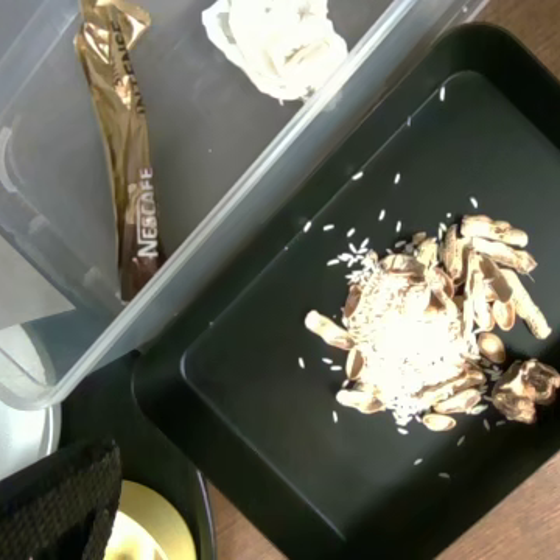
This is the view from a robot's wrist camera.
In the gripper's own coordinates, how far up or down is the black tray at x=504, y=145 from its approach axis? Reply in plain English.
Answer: The up/down offset of the black tray at x=504, y=145 from the tool axis, in the gripper's frame, is 2.2 cm up.
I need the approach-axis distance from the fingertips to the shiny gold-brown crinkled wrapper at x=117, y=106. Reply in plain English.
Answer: The axial distance from the jaws to the shiny gold-brown crinkled wrapper at x=117, y=106 is 21.7 cm.
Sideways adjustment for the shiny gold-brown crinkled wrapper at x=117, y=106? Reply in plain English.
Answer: Measured sideways from the fingers, the position of the shiny gold-brown crinkled wrapper at x=117, y=106 is 13.3 cm left.
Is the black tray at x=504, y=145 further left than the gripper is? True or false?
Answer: False
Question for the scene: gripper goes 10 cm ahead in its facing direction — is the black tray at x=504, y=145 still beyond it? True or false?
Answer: True
